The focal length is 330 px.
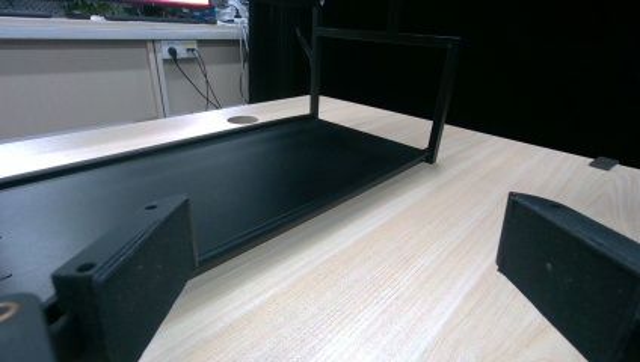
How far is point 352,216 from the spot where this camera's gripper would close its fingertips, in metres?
0.181

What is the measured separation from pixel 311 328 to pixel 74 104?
1.579 metres

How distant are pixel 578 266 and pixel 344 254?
0.181 m

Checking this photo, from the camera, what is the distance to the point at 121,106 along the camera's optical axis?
1466 mm

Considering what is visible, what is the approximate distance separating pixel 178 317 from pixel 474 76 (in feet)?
3.371

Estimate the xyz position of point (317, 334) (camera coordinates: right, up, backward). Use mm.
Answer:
(-1, -84, -180)

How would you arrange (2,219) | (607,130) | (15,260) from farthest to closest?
(607,130), (2,219), (15,260)

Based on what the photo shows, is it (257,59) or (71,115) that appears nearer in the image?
(71,115)

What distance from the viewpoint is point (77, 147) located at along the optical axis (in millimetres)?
418

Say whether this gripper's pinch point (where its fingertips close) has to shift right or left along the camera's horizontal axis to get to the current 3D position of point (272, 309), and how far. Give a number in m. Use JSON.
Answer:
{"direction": "left", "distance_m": 0.038}

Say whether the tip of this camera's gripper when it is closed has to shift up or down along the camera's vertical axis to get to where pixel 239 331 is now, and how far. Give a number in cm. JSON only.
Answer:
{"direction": "down", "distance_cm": 7.5}

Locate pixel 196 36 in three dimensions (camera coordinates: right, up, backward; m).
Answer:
(-0.602, 0.707, -1.595)

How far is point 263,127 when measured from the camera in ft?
1.563

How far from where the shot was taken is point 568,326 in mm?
74

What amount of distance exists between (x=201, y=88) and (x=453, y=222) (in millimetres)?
1693

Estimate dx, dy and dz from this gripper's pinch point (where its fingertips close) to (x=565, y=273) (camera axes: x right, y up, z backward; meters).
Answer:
(0.046, -0.013, 0.040)

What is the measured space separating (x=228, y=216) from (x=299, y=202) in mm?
63

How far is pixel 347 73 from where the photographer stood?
1.265 metres

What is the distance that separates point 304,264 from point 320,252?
0.018 m

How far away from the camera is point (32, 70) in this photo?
1.206m

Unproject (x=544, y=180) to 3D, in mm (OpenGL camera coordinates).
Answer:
(264, 1, -383)

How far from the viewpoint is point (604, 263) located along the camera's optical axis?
0.064 m

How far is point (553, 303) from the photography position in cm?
7.8

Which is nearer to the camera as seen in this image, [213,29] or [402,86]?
[402,86]

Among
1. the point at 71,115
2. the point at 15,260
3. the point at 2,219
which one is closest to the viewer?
the point at 15,260

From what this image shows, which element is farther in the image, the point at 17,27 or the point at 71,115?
the point at 71,115

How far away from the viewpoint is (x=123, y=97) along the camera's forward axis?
1461mm
